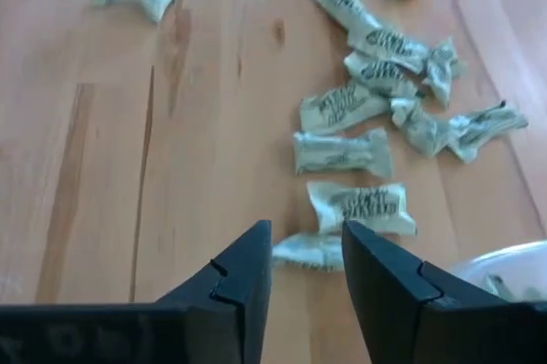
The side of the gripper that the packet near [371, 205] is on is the right.
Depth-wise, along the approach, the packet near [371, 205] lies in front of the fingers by 68 mm.
